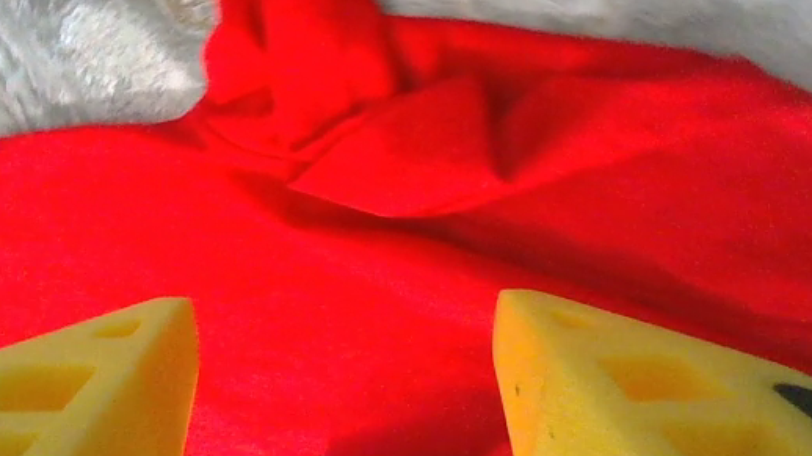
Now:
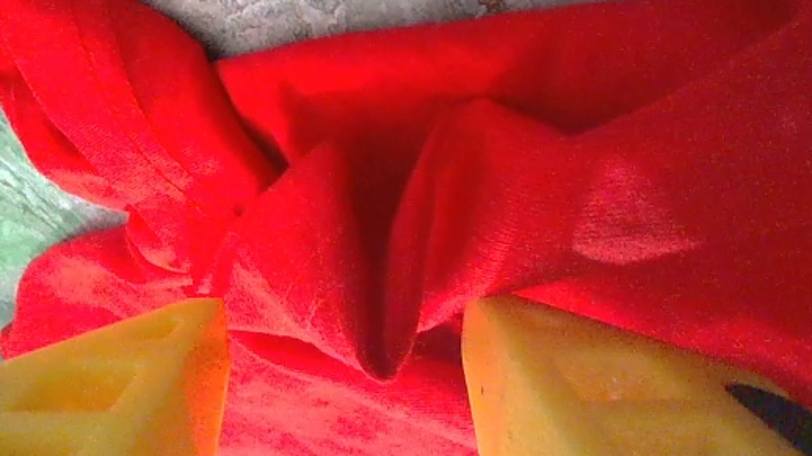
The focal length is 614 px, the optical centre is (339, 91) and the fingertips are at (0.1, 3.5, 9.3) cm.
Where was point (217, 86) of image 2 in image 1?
[381, 27]
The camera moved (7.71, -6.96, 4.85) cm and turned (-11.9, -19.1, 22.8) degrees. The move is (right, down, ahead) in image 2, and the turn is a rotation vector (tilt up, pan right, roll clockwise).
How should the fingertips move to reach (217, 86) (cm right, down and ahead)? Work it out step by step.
Same point in image 1: (381, 27)
Lens distortion: small
With the camera's turn undone = (381, 27) rotated by (11.9, 19.1, -22.8) degrees = (542, -172)
Shift in x = 542 - 217 = 325 px
Pixels from centre = 542 - 339 = 203 px
Depth = (focal length * move right - pixels from centre * move ahead) / shift = (614 * 7.71 - 203 * 4.85) / 325 = (4733.94 - 984.55) / 325 = 3749.39 / 325 = 11.5 cm
Right of the camera = (x - centre x) * depth / focal length = (217 - 339) * 11.5 / 614 = -2.3 cm
Down from the camera = (y - centre y) * depth / focal length = (86 - 91) * 11.5 / 614 = -0.1 cm
Offset = (right, down, depth) - fingertips = (-2.3, -0.1, 11.5) - (0.1, 3.5, 9.3) = (-2.4, -3.6, 2.2) cm
Would the fingertips close on that exact spot? no
